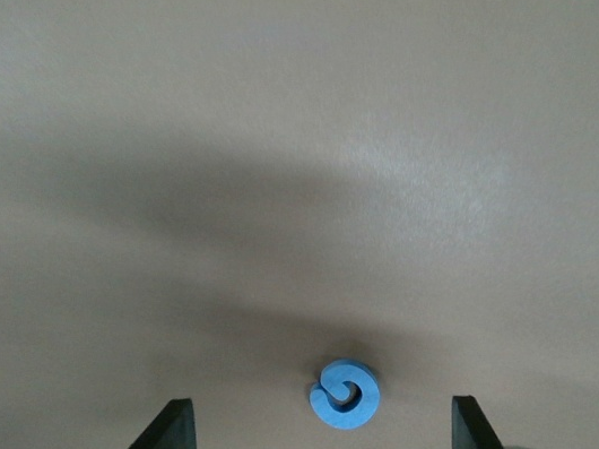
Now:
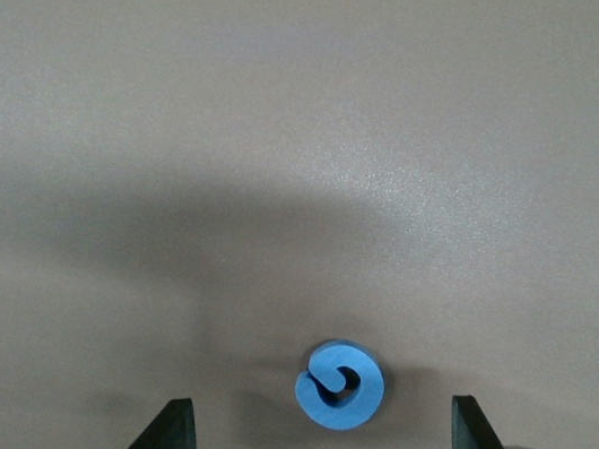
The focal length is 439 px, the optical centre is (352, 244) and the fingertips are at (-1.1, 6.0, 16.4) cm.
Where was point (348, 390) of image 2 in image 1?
[351, 399]
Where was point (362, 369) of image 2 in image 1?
[363, 383]
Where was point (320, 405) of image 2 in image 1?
[329, 410]
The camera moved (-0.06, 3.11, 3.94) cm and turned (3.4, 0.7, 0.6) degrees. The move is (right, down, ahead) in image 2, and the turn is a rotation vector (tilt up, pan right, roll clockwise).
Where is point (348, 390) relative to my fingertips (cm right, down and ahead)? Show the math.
Same point in image 1: (351, 399)
Lens distortion: small
Corrected for the turn = (351, 399) rotated by (-3.4, -0.7, -0.6) degrees = (347, 429)
Disparity in y = 429 − 390 = 39 px
Pixels from centre = 429 − 244 = 185 px
Depth = (focal length × move down − pixels from centre × move ahead) / disparity = (439 × 3.11 − 185 × 3.94) / 39 = (1365.29 − 728.9) / 39 = 636.39 / 39 = 16.3 cm
Right of the camera = (x − centre x) × depth / focal length = (348 − 352) × 16.3 / 439 = -0.1 cm
Down from the camera = (y − centre y) × depth / focal length = (390 − 244) × 16.3 / 439 = 5.4 cm
Offset = (right, down, depth) − fingertips = (-0.1, 5.4, 16.3) − (-1.1, 6.0, 16.4) = (1.0, -0.6, -0.1) cm
Between the fingers? yes
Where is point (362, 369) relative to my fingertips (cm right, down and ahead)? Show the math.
Same point in image 1: (363, 383)
Lens distortion: small
Corrected for the turn = (363, 383) rotated by (-3.4, -0.7, -0.6) degrees = (359, 412)
Disparity in y = 412 − 369 = 43 px
Pixels from centre = 412 − 244 = 168 px
Depth = (focal length × move down − pixels from centre × move ahead) / disparity = (439 × 3.11 − 168 × 3.94) / 43 = (1365.29 − 661.92) / 43 = 703.37 / 43 = 16.4 cm
Right of the camera = (x − centre x) × depth / focal length = (362 − 352) × 16.4 / 439 = 0.4 cm
Down from the camera = (y − centre y) × depth / focal length = (369 − 244) × 16.4 / 439 = 4.7 cm
Offset = (right, down, depth) − fingertips = (0.4, 4.7, 16.4) − (-1.1, 6.0, 16.4) = (1.5, -1.3, 0.0) cm
Between the fingers? maybe
